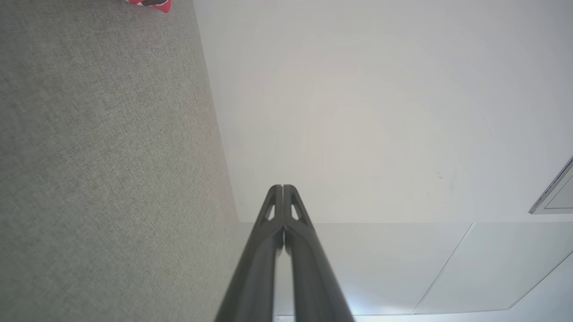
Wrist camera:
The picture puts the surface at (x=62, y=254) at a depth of 0.124 meters.
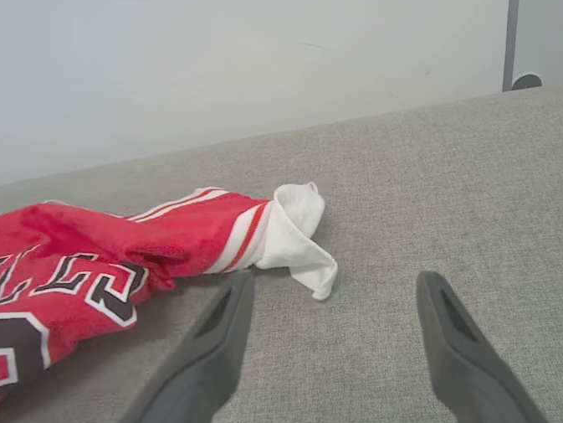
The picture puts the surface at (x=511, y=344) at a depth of 0.183 meters.
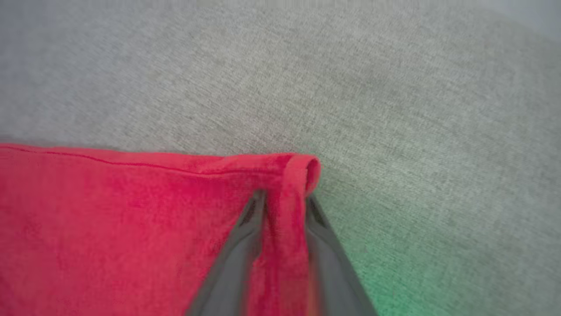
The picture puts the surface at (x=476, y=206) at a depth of 0.097 meters.
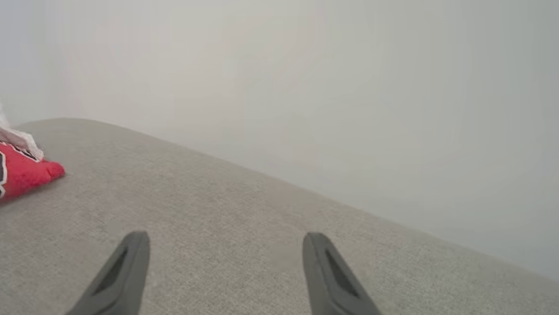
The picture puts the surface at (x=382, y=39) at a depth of 0.463 meters.
